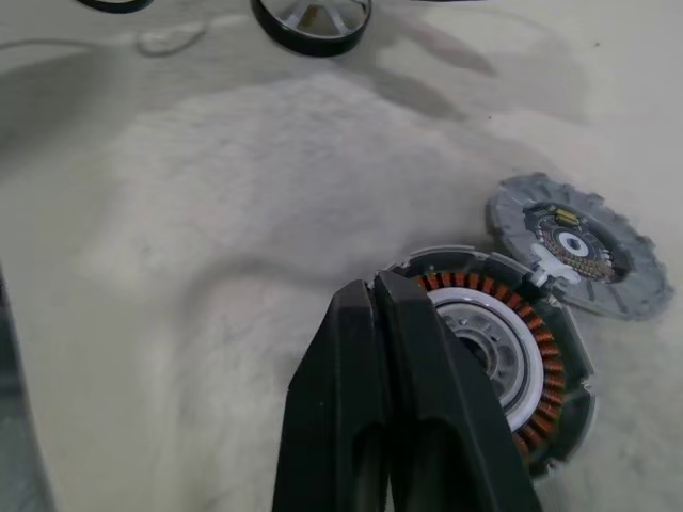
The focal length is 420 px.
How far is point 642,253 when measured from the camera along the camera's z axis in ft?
0.66

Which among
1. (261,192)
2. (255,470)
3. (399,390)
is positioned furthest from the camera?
(261,192)

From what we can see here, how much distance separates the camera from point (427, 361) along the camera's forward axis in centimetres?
6.5

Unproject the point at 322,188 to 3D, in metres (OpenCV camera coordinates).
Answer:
(-0.006, -0.035, 0.215)

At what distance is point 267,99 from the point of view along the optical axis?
0.767 feet

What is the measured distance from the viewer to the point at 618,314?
171mm

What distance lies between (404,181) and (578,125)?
0.12 m

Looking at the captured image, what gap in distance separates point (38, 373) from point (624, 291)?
23.8cm

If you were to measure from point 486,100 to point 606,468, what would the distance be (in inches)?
7.90

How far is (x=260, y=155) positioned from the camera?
21.7 centimetres

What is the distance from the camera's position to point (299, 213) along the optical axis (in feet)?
0.67

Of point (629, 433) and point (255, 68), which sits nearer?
point (629, 433)

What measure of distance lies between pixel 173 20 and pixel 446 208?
19.5 centimetres

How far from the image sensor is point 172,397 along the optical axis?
0.512 feet

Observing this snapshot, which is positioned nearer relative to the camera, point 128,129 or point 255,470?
point 255,470

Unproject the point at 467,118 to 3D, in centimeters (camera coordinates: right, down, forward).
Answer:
(7.8, -8.1, 24.8)

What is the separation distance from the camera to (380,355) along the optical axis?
71 mm

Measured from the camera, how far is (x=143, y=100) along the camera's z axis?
8.68 inches

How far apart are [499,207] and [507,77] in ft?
0.40

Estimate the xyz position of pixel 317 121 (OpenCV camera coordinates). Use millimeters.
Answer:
(-10, -75, 233)

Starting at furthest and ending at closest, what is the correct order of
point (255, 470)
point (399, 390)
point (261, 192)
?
point (261, 192), point (255, 470), point (399, 390)

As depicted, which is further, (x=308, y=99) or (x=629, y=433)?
(x=308, y=99)

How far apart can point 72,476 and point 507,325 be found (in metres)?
0.16
